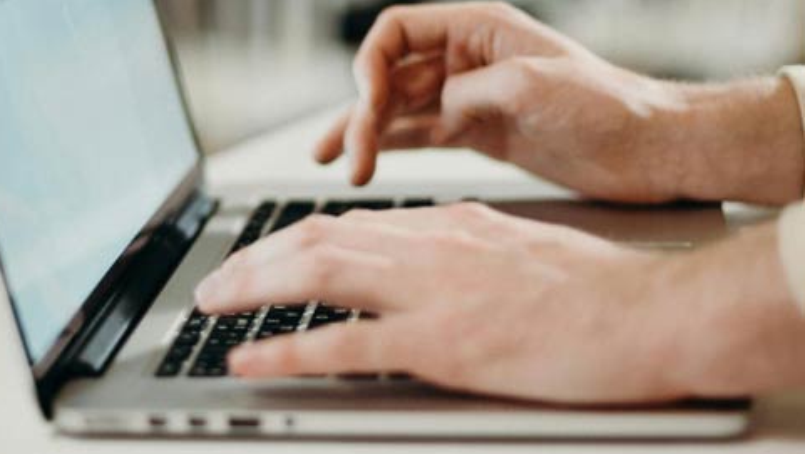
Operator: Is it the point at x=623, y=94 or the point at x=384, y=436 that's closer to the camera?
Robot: point at x=384, y=436
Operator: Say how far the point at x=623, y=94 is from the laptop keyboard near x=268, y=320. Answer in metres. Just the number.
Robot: 0.251
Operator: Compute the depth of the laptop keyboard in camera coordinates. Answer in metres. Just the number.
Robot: 0.987
